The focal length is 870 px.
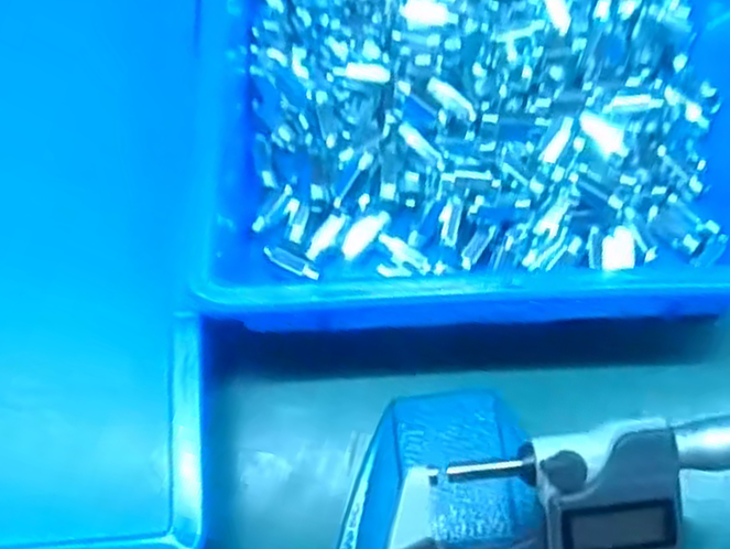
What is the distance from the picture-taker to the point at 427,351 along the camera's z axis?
40.8 centimetres

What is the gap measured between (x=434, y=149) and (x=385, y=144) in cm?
2.2

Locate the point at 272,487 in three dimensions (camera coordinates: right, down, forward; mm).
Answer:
(-38, 88, 360)

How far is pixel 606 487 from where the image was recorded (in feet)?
0.848

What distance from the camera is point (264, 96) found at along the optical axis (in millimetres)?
411

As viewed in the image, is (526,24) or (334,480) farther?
(526,24)

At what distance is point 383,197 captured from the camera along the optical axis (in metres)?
0.384

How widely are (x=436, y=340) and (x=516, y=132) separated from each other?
10.3cm

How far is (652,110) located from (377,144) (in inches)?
4.99

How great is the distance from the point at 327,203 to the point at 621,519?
7.51 inches

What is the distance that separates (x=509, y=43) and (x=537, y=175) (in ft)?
0.212

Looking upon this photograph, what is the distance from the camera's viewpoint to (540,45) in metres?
0.397

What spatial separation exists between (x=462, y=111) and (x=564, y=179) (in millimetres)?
55

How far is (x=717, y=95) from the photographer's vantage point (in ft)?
1.269

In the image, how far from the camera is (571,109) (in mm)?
385

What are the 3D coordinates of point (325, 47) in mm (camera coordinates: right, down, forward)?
(-18, -105, 405)

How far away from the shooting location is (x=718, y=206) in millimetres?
386

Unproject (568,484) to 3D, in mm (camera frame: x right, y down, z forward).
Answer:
(62, 64, 258)

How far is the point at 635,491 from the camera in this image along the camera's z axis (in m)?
0.259
